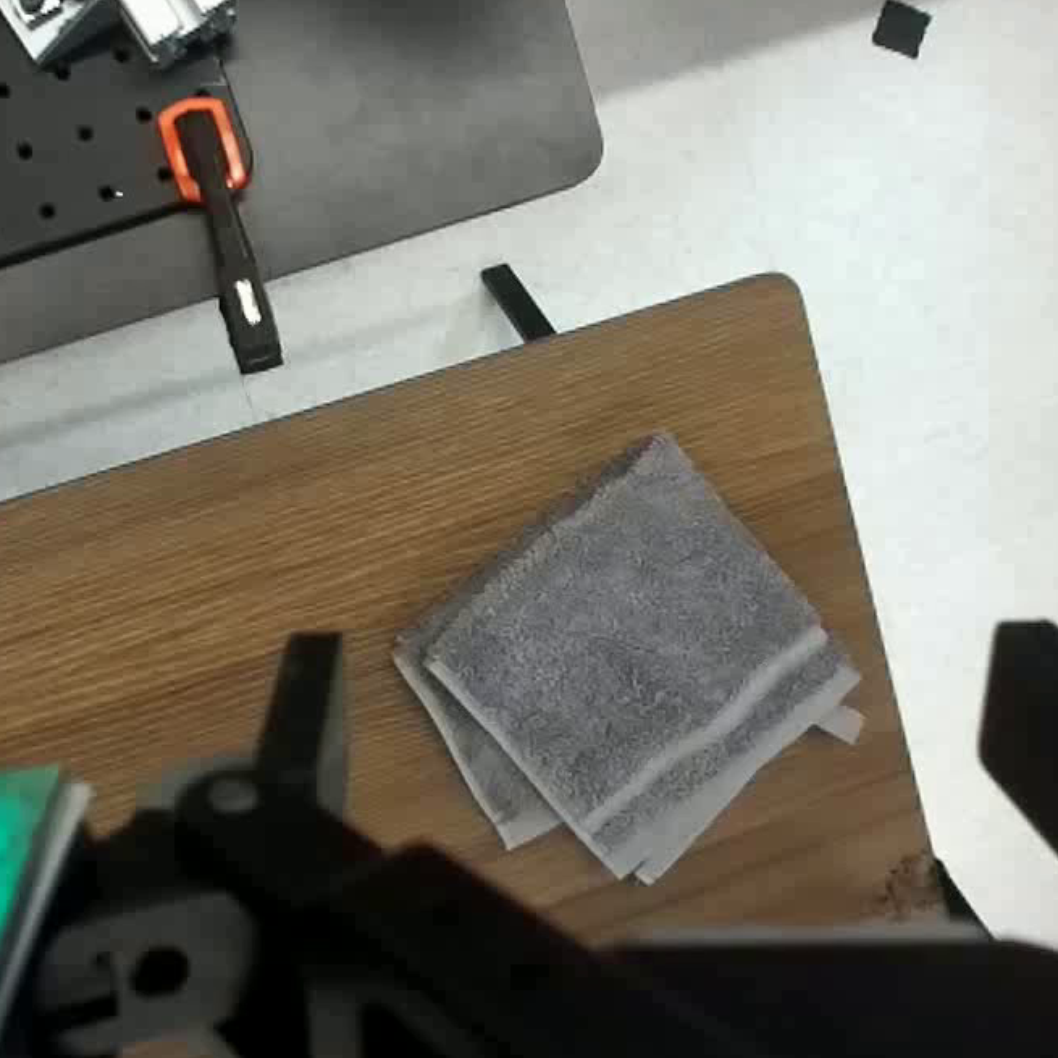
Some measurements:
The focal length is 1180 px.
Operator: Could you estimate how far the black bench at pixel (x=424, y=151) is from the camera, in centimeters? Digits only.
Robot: 53.8
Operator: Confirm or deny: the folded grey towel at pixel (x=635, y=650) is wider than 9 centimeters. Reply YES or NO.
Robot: YES.
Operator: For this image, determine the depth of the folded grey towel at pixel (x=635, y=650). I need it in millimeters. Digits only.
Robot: 620
